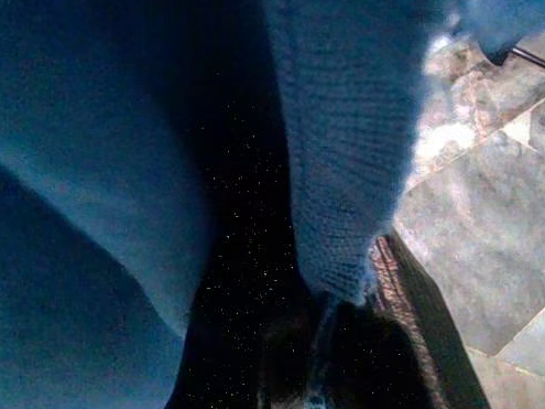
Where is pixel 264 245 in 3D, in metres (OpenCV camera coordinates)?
(-0.001, 0.006, 0.063)

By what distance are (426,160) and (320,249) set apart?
88.8cm

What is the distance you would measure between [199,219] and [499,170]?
96.3cm

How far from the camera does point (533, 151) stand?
0.937m

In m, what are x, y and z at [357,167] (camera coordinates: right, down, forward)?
(0.010, -0.005, 0.054)

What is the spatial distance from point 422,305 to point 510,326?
824mm

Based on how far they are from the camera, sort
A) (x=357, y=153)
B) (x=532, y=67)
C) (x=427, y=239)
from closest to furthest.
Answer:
1. (x=357, y=153)
2. (x=427, y=239)
3. (x=532, y=67)

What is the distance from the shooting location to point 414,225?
2.695 ft

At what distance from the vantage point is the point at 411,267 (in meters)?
0.068

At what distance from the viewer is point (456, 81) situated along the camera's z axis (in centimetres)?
100.4

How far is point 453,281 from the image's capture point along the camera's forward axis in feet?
2.582

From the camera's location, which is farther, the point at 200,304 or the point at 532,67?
the point at 532,67

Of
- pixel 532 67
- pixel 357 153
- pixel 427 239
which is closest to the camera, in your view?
pixel 357 153

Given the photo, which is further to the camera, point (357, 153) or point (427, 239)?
point (427, 239)

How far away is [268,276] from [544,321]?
2.890ft

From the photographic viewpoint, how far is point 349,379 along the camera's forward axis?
2.46 inches

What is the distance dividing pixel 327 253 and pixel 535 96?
115.7cm

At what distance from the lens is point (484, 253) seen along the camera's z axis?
2.684 feet

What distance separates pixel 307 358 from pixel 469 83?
1.087 metres

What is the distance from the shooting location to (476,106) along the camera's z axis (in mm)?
976

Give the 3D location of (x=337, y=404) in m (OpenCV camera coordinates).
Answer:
(0.009, 0.029, 0.067)

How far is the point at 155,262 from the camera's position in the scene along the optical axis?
68 mm

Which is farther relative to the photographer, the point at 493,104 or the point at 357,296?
the point at 493,104
